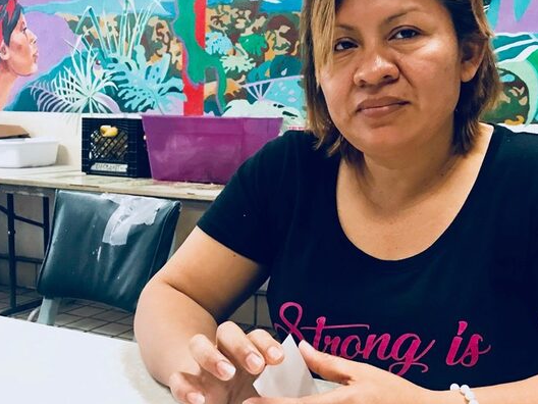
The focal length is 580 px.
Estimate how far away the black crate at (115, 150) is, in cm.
288.7
